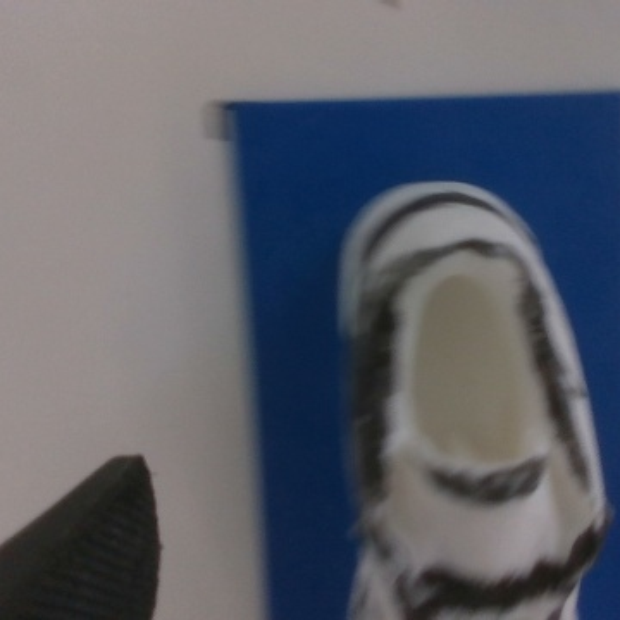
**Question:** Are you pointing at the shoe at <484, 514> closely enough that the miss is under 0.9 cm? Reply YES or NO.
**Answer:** NO

